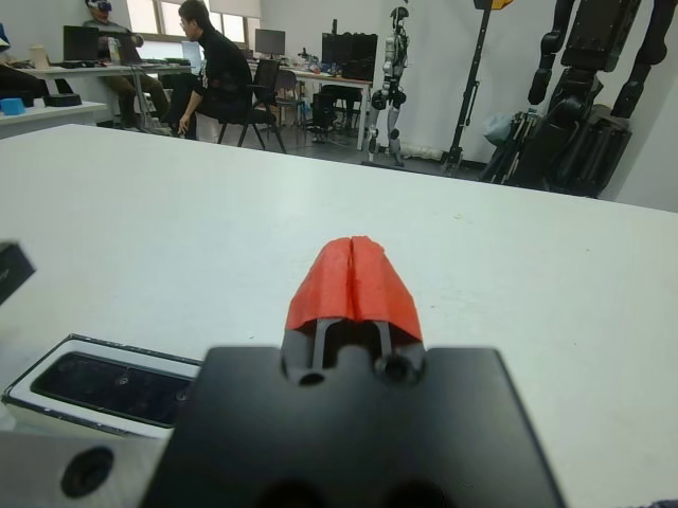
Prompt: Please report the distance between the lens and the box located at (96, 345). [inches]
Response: 7.4 in

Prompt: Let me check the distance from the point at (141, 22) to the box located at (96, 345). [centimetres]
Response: 541.5 cm

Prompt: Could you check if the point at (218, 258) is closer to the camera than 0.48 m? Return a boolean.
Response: true

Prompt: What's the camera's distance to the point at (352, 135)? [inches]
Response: 176.3 in

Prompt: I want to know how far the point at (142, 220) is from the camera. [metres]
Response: 0.369 m

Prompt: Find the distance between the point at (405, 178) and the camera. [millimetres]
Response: 598 mm

